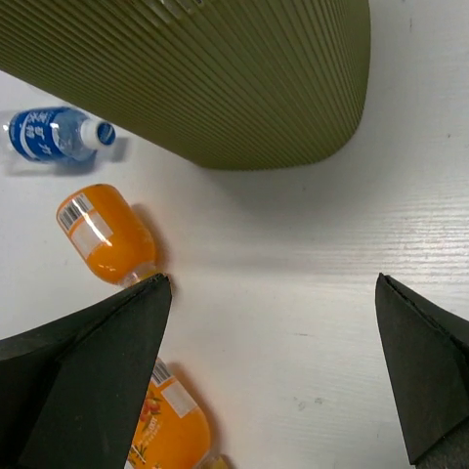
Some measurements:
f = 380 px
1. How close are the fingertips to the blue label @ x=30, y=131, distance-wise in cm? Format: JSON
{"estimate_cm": 40.0}
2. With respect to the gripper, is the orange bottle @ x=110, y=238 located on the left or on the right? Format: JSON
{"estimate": "left"}
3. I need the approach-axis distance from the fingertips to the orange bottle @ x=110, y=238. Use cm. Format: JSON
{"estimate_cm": 13.5}
